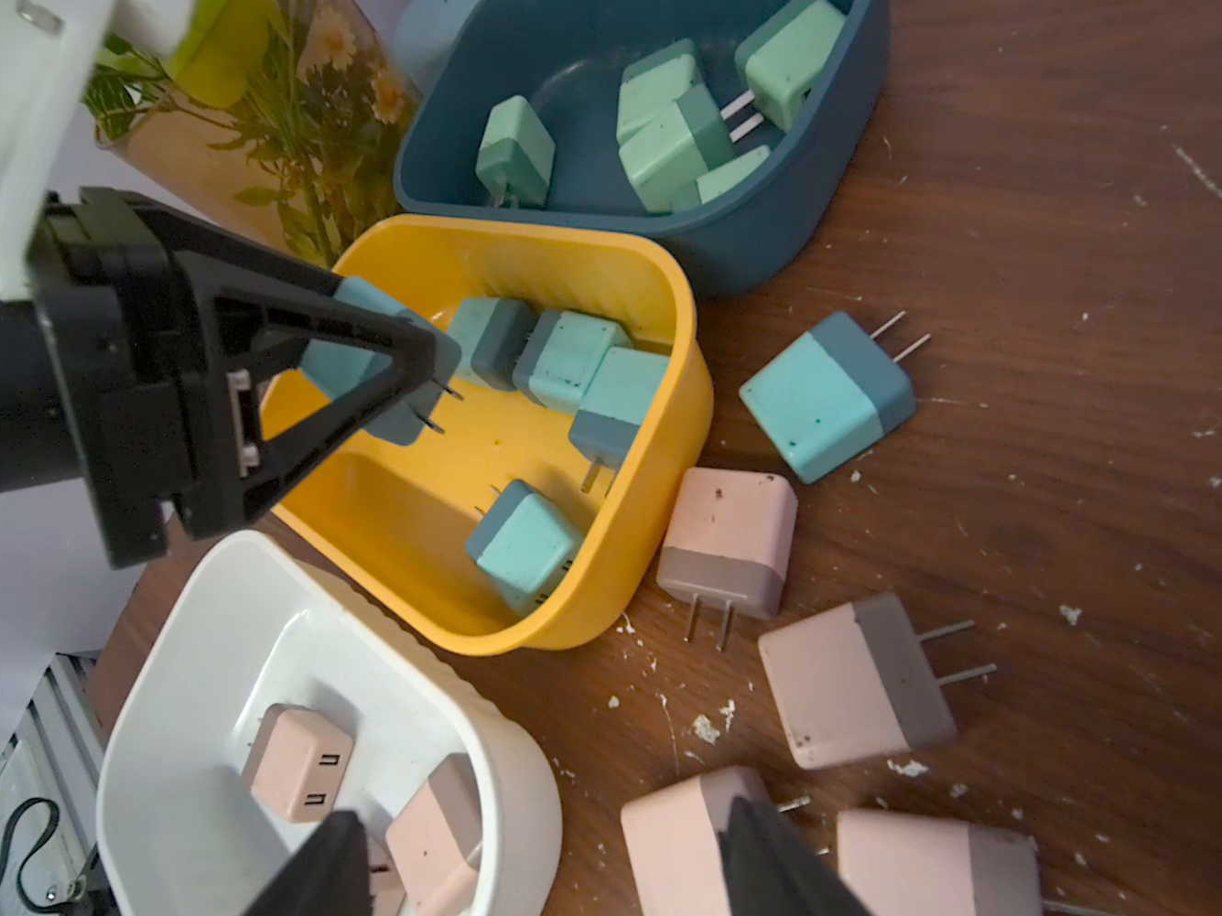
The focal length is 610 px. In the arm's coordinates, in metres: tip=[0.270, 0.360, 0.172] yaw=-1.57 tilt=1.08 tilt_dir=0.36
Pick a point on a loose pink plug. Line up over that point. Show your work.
Loose pink plug: pixel (671, 855)
Going straight down, the gripper lands at: (780, 857)
Error right in the picture ≈ -0.028 m
Error up in the picture ≈ 0.000 m
Picture right, in the arm's axes = (cos(yaw), sin(yaw)) = (cos(-1.57), sin(-1.57)) = (0.001, -1.000)
Picture up, in the arm's axes = (-sin(yaw), cos(yaw)) = (1.000, 0.001)
Move = error right * picture right + error up * picture up = -0.028 * (0.001, -1.000) + 0.000 * (1.000, 0.001) = (0.000, 0.028) m
Goal = tip + move = (0.270, 0.360) + (0.000, 0.028) = (0.270, 0.388) m
Length of the move = sqrt(0.000^2 + 0.028^2) = 0.028 m
Lined up before the move (within 0.02 m)? 0.028 >= 0.02, so no
